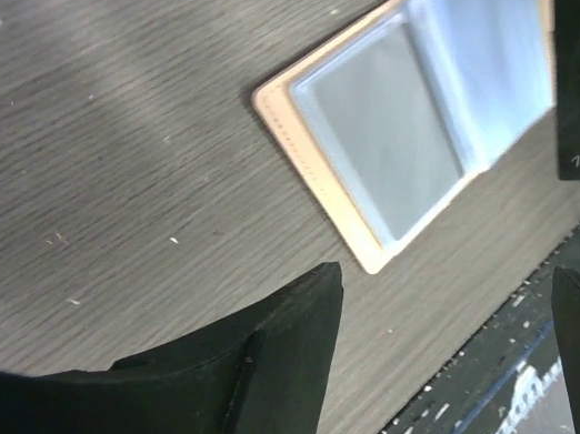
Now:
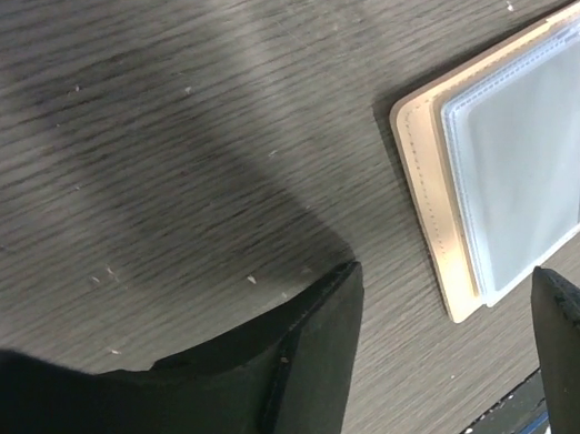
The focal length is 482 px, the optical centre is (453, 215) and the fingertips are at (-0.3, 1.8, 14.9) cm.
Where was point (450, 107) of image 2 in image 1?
[296, 87]
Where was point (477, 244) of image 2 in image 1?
[364, 201]
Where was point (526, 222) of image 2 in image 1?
[404, 180]
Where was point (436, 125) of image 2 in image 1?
[291, 103]
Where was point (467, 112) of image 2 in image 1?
[312, 89]
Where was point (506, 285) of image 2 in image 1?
[403, 236]
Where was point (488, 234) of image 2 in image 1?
[370, 192]
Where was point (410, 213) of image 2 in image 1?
[297, 180]
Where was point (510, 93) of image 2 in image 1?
[348, 72]
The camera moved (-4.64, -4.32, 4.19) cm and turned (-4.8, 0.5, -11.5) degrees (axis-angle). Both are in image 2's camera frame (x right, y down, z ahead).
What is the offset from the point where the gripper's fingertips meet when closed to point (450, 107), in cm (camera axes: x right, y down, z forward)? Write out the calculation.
In image 1: (296, 87)
Lens distortion: small
Without the rotation = (296, 87) rotated by (4.8, -0.5, 11.5) degrees = (320, 12)
Disparity in x = 320 - 450 = -130 px
Pixels from centre = 320 - 453 = -133 px
Depth = (focal length × move right - pixels from centre × move ahead) / disparity = (482 × (-4.64) - (-133) × 4.19) / (-130) = (-2236.48 - (-557.27)) / (-130) = -1679.21 / (-130) = 12.9 cm
Right of the camera = (x - centre x) × depth / focal length = (450 - 453) × 12.9 / 482 = -0.1 cm
Down from the camera = (y - centre y) × depth / focal length = (107 - 215) × 12.9 / 482 = -2.9 cm
Offset = (right, down, depth) - fingertips = (-0.1, -2.9, 12.9) - (-0.3, 1.8, 14.9) = (0.2, -4.7, -2.0) cm
Between the fingers? no
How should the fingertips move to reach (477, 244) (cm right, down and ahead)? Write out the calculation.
In image 1: (364, 201)
Lens distortion: small
Without the rotation = (364, 201) rotated by (4.8, -0.5, 11.5) degrees = (368, 142)
Disparity in x = 368 - 477 = -109 px
Pixels from centre = 368 - 453 = -85 px
Depth = (focal length × move right - pixels from centre × move ahead) / disparity = (482 × (-4.64) - (-85) × 4.19) / (-109) = (-2236.48 - (-356.15)) / (-109) = -1880.33 / (-109) = 17.3 cm
Right of the camera = (x - centre x) × depth / focal length = (477 - 453) × 17.3 / 482 = 0.9 cm
Down from the camera = (y - centre y) × depth / focal length = (244 - 215) × 17.3 / 482 = 1.0 cm
Offset = (right, down, depth) - fingertips = (0.9, 1.0, 17.3) - (-0.3, 1.8, 14.9) = (1.2, -0.8, 2.4) cm
Between the fingers? no
